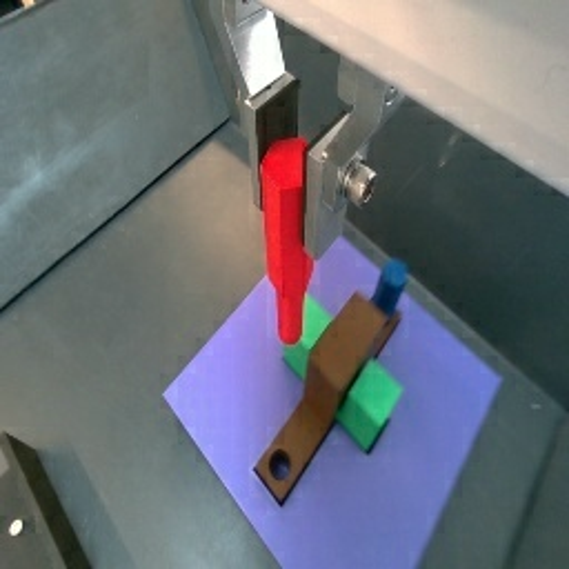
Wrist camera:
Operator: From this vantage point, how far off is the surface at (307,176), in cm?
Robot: 11.9cm
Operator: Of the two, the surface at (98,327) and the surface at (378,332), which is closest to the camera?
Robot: the surface at (378,332)
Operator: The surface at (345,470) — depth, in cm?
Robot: 29.8cm
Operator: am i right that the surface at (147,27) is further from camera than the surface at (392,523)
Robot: yep
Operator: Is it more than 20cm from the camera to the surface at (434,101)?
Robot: nope
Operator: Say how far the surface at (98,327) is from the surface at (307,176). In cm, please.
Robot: 37.7cm
